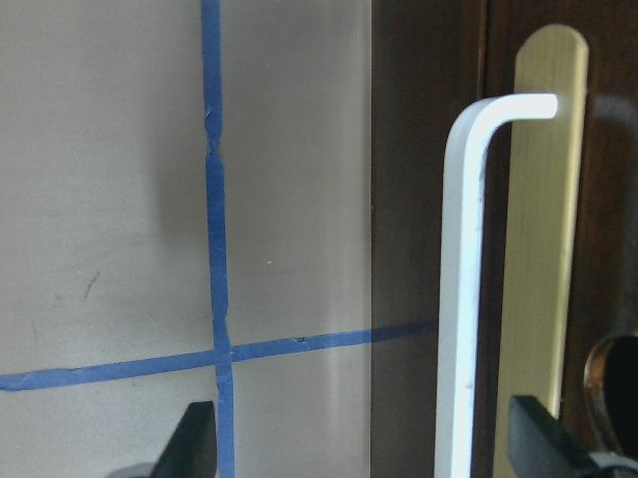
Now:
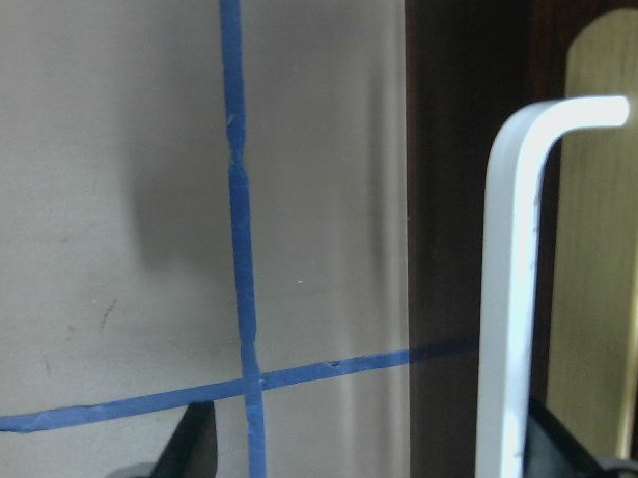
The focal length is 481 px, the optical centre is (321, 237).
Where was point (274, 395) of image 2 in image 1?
[243, 367]
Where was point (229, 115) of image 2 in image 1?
[207, 108]
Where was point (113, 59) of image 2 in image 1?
[103, 54]
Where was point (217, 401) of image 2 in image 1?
[190, 371]
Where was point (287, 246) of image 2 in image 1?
[259, 229]
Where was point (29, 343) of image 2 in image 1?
[18, 309]
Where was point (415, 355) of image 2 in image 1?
[376, 335]
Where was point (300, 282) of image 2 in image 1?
[269, 263]
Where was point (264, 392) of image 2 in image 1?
[233, 363]
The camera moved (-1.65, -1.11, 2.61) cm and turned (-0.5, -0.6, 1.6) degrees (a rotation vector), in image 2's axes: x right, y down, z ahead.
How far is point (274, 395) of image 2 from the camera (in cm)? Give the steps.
In image 1: (243, 367)
Lens distortion: small
With the camera's turn undone = (243, 367) rotated by (0.5, 0.6, -1.6) degrees = (252, 364)
Shift in y = 364 - 395 = -31 px
Pixels from centre = 364 - 237 = 127 px
Depth = (focal length · move down - pixels from centre · move ahead) / shift = (481 · (-1.11) - 127 · 2.61) / (-31) = (-533.91 - 331.47) / (-31) = -865.38 / (-31) = 27.9 cm
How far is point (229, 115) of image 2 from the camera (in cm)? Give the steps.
In image 1: (207, 108)
Lens distortion: small
With the camera's turn undone = (207, 108) rotated by (0.5, 0.6, -1.6) degrees = (208, 107)
Shift in x = 208 - 229 = -21 px
Pixels from centre = 208 - 321 = -113 px
Depth = (focal length · move right - pixels from centre · move ahead) / shift = (481 · (-1.65) - (-113) · 2.61) / (-21) = (-793.65 - (-294.93)) / (-21) = -498.72 / (-21) = 23.7 cm
